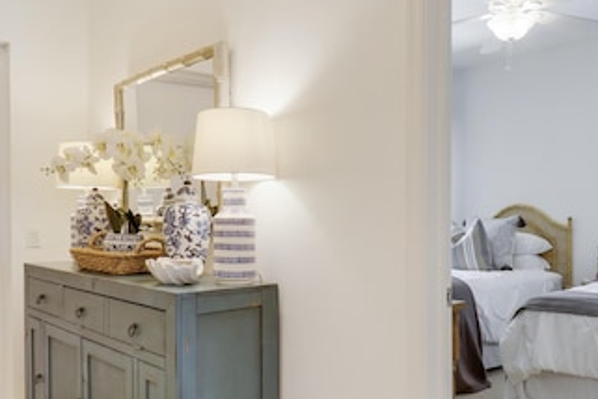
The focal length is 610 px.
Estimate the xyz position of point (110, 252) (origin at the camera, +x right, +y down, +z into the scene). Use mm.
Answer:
(-772, 223, 2525)

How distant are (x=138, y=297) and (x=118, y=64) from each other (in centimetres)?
174

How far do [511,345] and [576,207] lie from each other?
8.07 ft

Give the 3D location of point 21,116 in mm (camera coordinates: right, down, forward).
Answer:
(-1526, -450, 3434)

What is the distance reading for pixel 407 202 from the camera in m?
1.74

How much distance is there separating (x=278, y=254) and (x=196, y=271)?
30cm

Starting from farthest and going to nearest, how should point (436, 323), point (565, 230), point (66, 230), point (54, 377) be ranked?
point (565, 230), point (66, 230), point (54, 377), point (436, 323)

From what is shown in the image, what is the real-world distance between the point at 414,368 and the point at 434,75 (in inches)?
32.9

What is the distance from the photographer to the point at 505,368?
3322 millimetres

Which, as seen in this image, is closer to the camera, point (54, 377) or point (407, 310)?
point (407, 310)

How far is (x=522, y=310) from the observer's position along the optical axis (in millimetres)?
3305

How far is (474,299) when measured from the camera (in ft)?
13.4

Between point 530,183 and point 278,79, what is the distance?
4017 mm

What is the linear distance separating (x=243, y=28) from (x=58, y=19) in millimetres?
1719

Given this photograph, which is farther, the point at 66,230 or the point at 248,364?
the point at 66,230

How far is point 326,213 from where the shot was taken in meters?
2.03

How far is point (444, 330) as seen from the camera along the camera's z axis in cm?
173

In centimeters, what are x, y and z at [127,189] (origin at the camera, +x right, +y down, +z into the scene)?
(-90, -5, 323)

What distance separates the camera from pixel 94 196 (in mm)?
2940

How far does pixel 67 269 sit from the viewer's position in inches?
108

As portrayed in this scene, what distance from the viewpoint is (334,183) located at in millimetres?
2002

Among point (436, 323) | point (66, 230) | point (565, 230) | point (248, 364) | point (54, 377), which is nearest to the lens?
point (436, 323)

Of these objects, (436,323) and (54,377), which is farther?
(54,377)
